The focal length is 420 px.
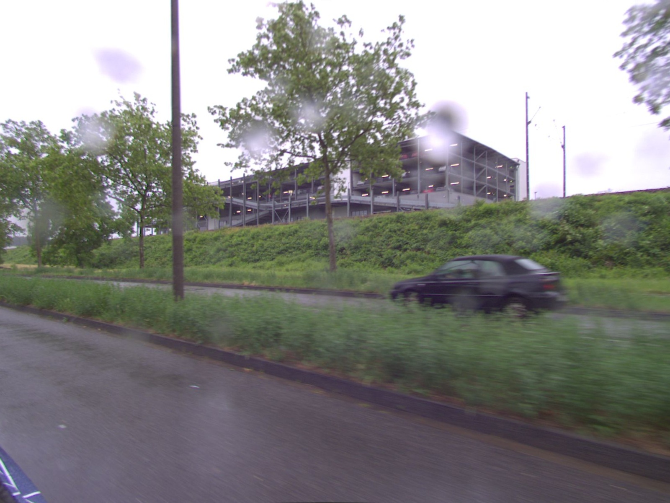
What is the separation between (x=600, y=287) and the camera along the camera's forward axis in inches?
309

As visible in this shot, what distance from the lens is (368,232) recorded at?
39.1 m

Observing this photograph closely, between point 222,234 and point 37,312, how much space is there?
154ft

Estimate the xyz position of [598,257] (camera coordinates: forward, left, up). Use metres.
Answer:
(23.65, -14.75, -0.30)

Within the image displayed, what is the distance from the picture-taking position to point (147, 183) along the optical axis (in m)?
27.1

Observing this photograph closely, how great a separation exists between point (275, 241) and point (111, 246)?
163 ft

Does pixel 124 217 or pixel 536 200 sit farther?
pixel 124 217

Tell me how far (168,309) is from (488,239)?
84.1 feet

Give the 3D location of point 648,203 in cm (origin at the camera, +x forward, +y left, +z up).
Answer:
(2488, -1849, 276)

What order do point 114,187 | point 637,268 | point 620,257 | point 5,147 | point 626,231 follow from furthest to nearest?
point 5,147
point 114,187
point 626,231
point 620,257
point 637,268

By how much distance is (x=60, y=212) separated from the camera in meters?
34.7

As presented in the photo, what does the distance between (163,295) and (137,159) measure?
20062 millimetres

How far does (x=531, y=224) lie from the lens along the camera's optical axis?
29.0 m

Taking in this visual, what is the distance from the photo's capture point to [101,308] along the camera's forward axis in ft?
30.0

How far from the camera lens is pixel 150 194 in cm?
2838

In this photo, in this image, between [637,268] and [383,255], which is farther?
[383,255]

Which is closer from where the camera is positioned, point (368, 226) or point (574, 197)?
point (574, 197)

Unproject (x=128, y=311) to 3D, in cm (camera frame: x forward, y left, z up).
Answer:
(824, 410, -115)

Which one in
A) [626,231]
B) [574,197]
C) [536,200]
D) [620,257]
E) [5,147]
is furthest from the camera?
[5,147]

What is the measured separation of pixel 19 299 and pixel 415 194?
65.9m

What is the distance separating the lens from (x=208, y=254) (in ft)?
172

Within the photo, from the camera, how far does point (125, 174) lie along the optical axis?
29.3m

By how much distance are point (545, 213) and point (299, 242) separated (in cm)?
2287
